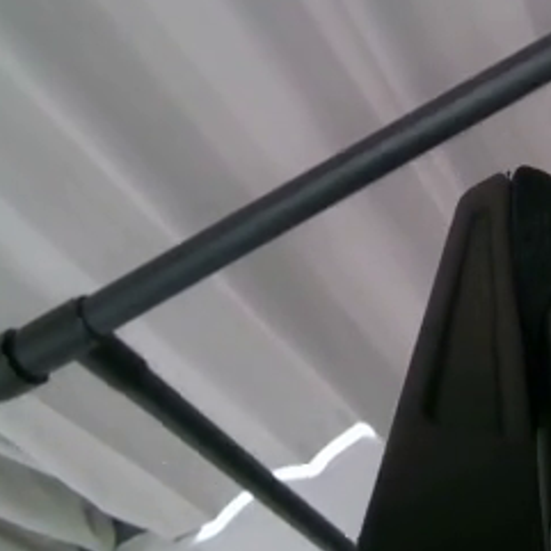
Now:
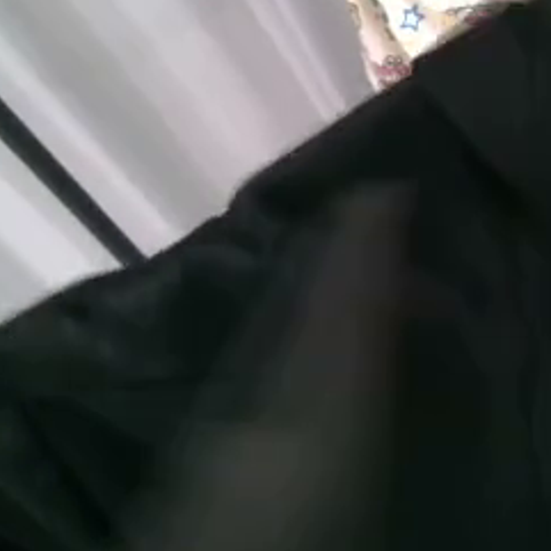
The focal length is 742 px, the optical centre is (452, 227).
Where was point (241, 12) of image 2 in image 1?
hidden
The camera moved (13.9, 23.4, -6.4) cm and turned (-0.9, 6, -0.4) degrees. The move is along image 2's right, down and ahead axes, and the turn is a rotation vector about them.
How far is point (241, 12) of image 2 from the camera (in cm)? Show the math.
In image 1: hidden, so can't triangulate
Estimated depth ≈ 133.3 cm
